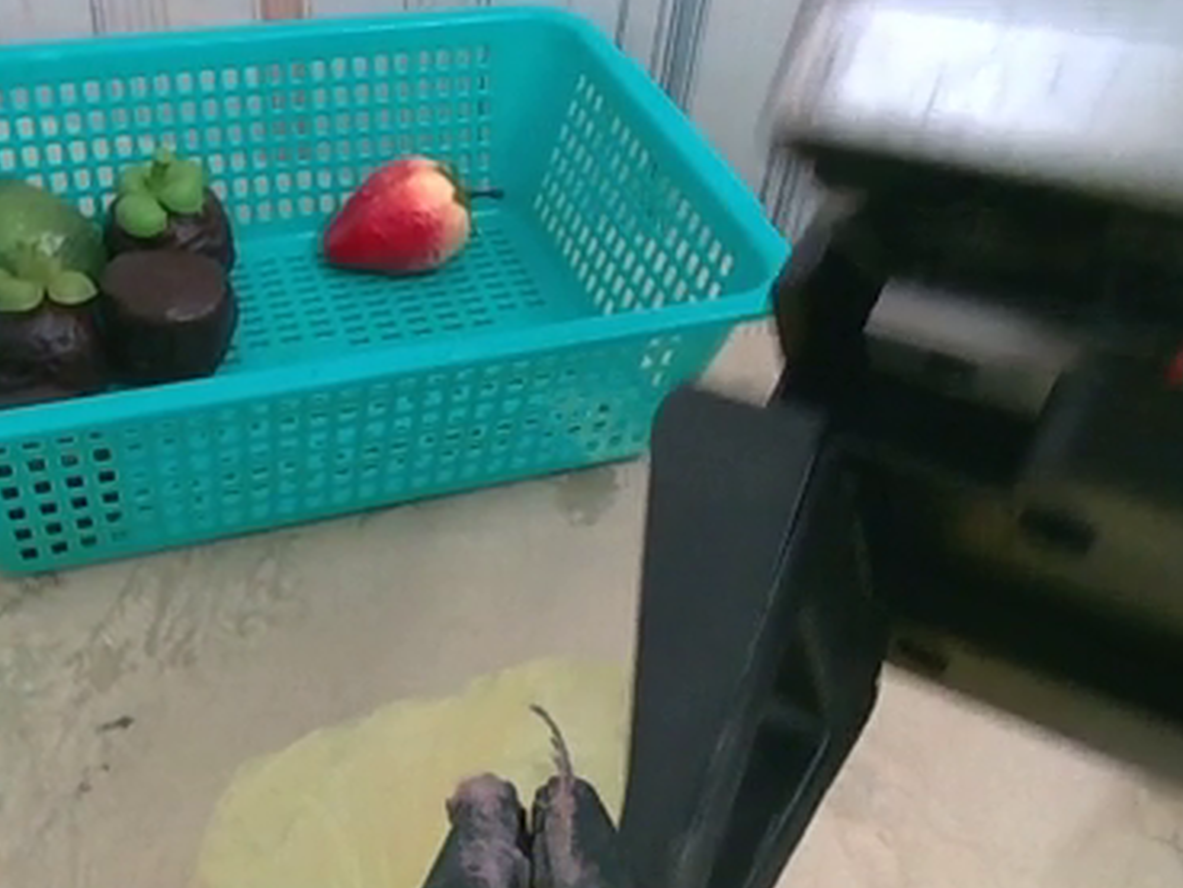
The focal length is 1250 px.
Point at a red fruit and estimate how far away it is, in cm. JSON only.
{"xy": [402, 216], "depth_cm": 59.9}
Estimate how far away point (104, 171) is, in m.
0.595
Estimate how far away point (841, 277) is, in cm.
13.6
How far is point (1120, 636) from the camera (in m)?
0.136
